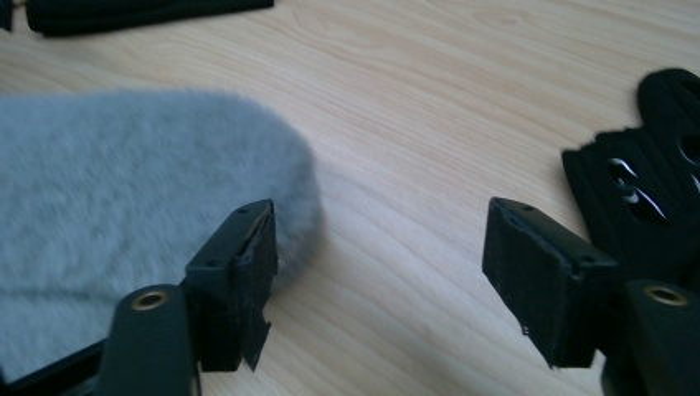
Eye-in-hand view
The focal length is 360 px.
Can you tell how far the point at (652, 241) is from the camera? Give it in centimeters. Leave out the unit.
13.7
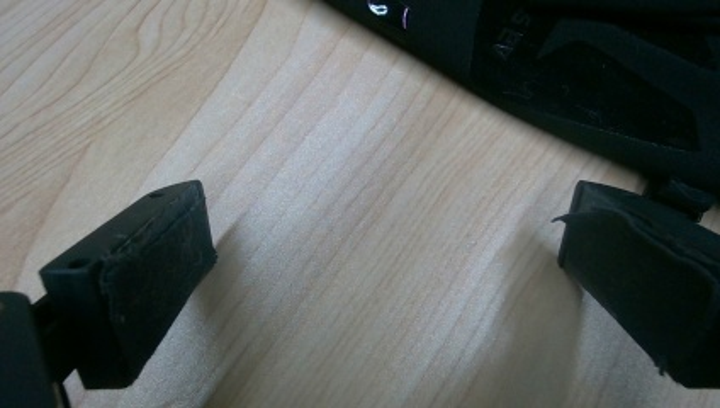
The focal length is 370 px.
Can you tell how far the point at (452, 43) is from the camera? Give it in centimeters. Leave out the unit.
11.3
